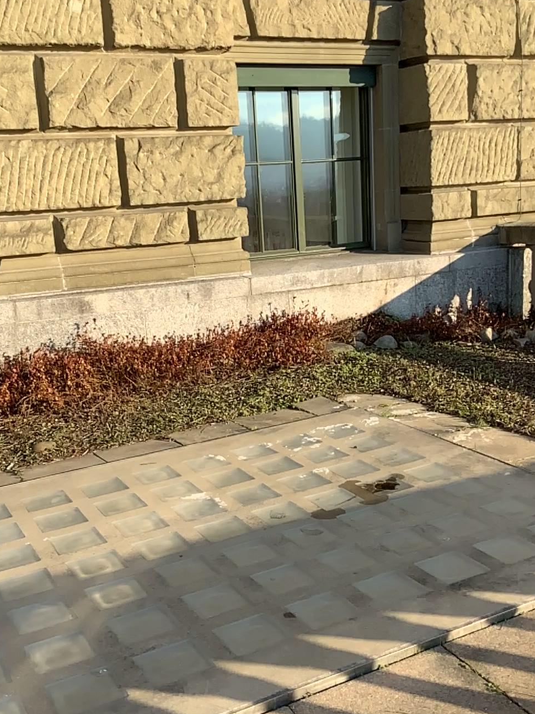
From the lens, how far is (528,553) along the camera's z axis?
2900 mm

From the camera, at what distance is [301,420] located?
14.8 feet

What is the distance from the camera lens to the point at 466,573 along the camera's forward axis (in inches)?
110

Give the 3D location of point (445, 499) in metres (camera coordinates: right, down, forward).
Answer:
(0.69, 0.55, 3.36)

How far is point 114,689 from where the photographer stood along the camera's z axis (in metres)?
2.30

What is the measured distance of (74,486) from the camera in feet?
12.6

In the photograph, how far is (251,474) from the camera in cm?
379

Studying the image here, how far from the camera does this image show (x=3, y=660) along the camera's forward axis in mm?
2477

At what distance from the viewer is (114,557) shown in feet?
10.2

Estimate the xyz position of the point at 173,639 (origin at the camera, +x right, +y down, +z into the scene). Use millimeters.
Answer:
(-272, 818, 2525)

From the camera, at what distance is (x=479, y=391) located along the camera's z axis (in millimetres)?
4770

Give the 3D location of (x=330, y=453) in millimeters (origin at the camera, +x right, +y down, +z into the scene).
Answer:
(286, 441, 3979)
